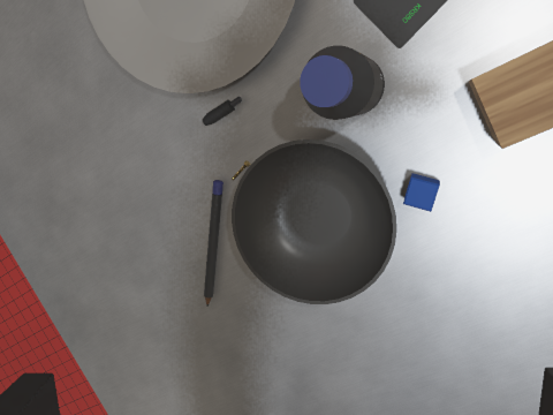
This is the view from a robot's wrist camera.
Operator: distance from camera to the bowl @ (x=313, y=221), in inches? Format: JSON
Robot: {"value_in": 16.5}
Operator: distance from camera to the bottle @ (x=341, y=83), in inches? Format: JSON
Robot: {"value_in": 11.0}
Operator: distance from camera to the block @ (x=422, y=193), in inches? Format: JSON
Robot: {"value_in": 14.4}
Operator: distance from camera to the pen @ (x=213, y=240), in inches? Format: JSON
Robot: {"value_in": 17.8}
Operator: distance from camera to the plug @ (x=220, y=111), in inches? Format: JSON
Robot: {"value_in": 16.5}
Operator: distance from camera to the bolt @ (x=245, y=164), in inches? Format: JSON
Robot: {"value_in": 16.8}
